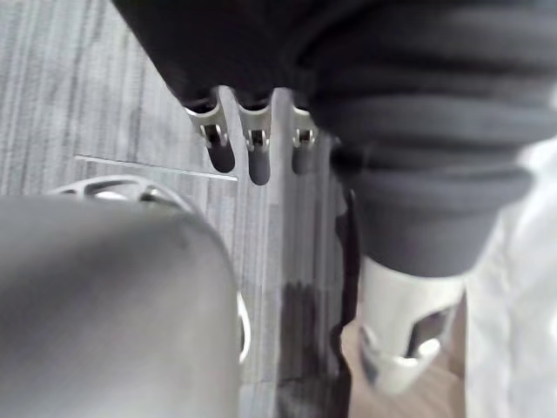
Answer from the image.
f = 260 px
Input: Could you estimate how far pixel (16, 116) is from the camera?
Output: 45.2 cm
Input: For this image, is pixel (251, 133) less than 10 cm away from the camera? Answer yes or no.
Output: no
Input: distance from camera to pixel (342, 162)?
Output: 6.6 cm
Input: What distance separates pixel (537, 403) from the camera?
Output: 23.7 cm
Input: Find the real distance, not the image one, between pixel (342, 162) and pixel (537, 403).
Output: 32.8 cm
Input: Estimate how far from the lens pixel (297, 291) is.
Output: 65.1 cm
